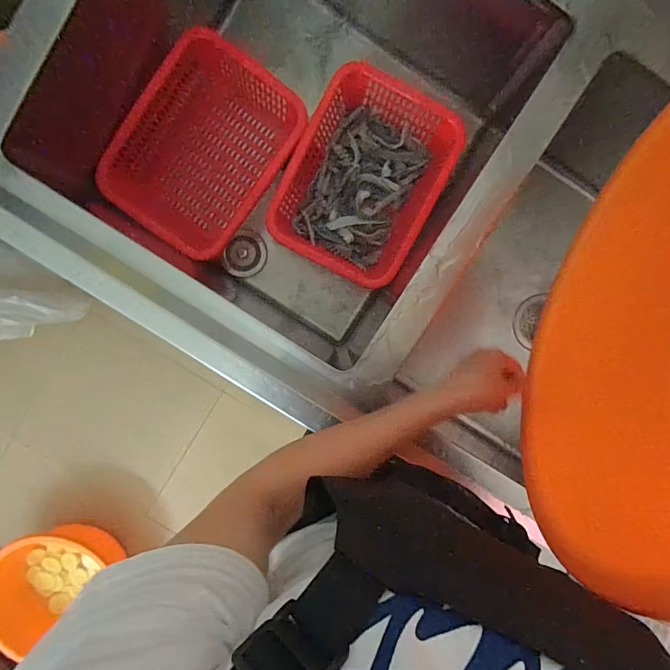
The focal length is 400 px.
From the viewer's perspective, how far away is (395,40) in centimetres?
70.6

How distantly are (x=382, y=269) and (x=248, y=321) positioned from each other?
11.45 inches

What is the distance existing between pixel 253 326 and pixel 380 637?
0.375 metres

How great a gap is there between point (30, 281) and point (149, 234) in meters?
0.424

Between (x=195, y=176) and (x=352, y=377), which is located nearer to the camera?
(x=352, y=377)

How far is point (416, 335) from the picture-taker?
1.678 feet

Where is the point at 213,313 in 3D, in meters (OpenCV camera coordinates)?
(-0.146, -0.026, 0.484)

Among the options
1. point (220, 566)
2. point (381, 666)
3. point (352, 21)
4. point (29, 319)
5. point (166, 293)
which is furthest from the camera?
point (29, 319)

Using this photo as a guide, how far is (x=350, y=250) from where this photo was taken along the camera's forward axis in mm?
727

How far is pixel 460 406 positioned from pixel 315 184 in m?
0.474

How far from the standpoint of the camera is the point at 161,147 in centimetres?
66.3

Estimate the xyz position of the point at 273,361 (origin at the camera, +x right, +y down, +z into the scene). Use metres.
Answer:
(-0.075, 0.033, 0.492)

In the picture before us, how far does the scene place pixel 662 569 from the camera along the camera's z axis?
0.959 feet

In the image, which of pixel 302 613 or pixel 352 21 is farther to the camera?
pixel 352 21

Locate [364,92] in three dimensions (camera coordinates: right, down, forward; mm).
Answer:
(48, -393, 650)

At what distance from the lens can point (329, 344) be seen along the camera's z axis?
76.1cm

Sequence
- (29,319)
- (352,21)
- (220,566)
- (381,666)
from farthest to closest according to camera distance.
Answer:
(29,319), (352,21), (220,566), (381,666)

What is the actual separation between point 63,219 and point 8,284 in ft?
1.588

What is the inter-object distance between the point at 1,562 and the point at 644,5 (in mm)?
1828

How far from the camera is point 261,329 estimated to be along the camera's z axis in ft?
1.620

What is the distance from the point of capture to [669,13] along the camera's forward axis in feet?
1.436

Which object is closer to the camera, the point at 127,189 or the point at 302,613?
the point at 302,613

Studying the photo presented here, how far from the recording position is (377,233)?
0.726 meters
